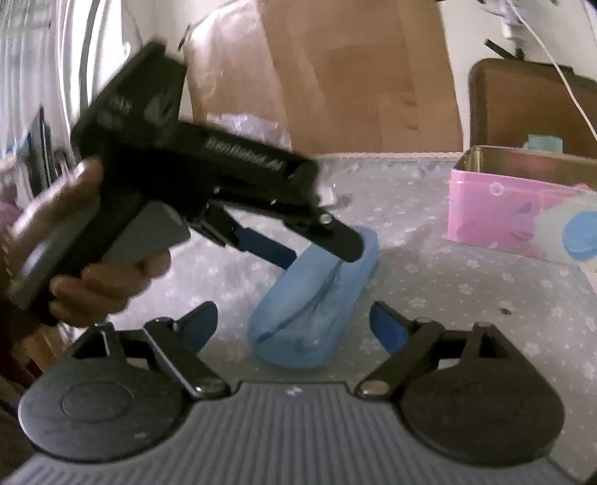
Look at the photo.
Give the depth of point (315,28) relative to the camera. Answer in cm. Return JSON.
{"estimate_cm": 50.0}
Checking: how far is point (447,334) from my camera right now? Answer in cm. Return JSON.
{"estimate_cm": 7.7}
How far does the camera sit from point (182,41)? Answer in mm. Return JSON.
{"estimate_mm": 691}
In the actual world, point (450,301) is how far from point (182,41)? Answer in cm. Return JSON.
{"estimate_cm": 98.9}
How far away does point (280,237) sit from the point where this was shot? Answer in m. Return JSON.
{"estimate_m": 0.337}
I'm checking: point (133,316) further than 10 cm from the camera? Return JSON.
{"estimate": true}
